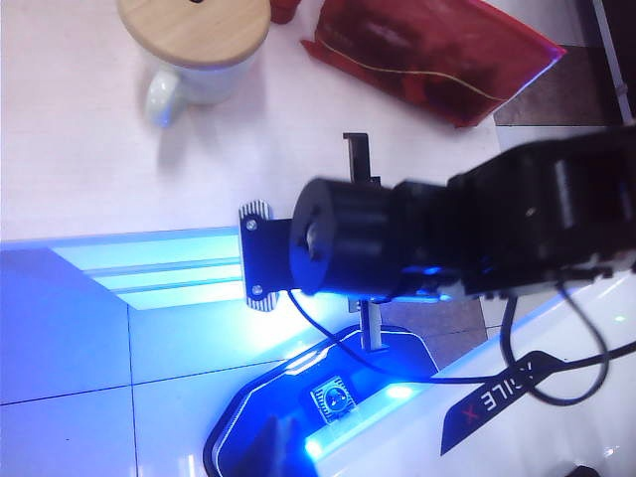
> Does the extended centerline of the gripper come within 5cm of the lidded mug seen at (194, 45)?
nope
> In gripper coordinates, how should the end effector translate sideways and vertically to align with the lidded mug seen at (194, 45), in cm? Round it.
8cm to the left, 5cm up
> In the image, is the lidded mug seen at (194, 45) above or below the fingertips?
above
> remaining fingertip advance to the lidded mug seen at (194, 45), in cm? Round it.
27cm
